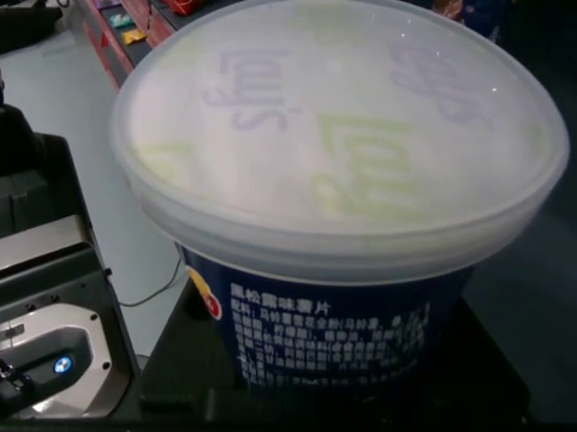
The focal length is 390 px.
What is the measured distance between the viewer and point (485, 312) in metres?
0.216

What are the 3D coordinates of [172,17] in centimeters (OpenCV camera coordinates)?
(-15.4, -26.4, 51.5)

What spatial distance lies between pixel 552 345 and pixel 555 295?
32 millimetres

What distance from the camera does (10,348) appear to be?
0.373 metres

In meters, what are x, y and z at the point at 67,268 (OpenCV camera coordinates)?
(-0.247, 0.059, 0.430)

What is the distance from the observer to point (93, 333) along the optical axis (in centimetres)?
38.9

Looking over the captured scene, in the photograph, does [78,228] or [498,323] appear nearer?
[498,323]

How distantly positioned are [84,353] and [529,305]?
1.254 feet

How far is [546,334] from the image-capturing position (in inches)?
8.14

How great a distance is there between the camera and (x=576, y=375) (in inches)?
7.61

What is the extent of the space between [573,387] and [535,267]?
69 millimetres

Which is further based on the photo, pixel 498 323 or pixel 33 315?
pixel 33 315

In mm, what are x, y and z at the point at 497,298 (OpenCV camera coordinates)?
(115, 46, 221)

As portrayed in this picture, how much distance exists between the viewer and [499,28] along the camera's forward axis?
0.330m

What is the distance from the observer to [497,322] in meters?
0.212

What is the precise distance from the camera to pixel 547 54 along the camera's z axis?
14.69 inches

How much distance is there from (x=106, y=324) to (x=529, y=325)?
1.215ft

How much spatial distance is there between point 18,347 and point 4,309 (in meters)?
0.059

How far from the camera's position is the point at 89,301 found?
1.359 ft

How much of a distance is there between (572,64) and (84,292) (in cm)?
52.9
